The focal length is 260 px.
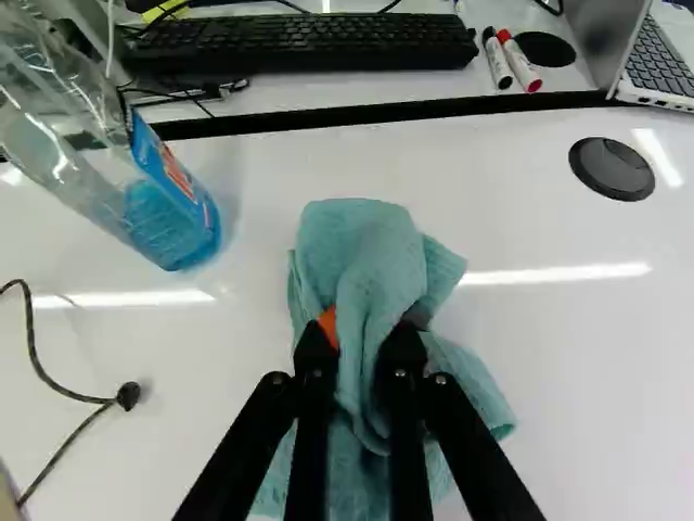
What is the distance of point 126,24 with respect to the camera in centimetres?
36.7

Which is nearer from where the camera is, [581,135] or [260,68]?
[581,135]

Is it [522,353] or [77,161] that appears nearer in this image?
[77,161]

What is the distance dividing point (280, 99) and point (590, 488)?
465 millimetres

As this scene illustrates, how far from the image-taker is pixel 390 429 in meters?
0.103

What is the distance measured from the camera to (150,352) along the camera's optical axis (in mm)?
205

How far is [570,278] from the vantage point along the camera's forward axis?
224mm

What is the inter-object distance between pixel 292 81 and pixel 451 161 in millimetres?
233

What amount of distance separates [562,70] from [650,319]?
33.6cm

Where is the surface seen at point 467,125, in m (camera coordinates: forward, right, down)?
(0.303, 0.130, -0.170)

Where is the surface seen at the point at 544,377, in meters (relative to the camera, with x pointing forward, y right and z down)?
(0.192, 0.141, 0.080)

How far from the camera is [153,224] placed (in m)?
0.184

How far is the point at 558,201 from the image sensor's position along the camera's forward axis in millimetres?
257

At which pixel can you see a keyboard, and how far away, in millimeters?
[305,40], 325 millimeters

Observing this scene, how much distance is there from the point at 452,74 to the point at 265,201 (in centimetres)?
29.6

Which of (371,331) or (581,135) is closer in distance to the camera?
(371,331)

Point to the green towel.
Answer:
(364, 249)

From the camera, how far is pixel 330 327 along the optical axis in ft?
0.435

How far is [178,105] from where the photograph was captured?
321 millimetres
